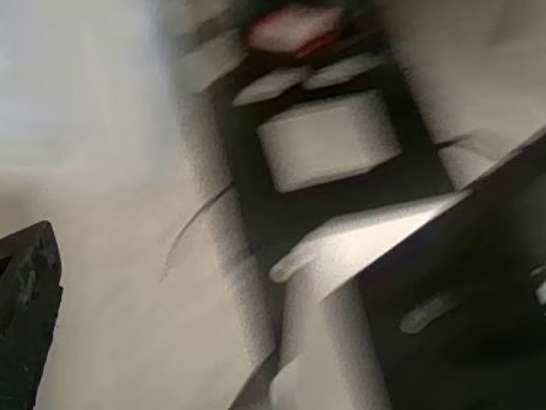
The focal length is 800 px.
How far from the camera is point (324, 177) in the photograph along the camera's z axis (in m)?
0.520

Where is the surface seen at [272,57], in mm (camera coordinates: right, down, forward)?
(0, -99, 554)

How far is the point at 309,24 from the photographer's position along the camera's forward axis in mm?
536

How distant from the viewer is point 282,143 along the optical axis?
1.742 ft

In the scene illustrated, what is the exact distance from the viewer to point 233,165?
0.522m

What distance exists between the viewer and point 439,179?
0.526 meters

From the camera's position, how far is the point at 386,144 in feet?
1.765

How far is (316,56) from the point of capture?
0.559m

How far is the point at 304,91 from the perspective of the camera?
21.73 inches

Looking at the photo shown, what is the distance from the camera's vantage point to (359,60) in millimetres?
570
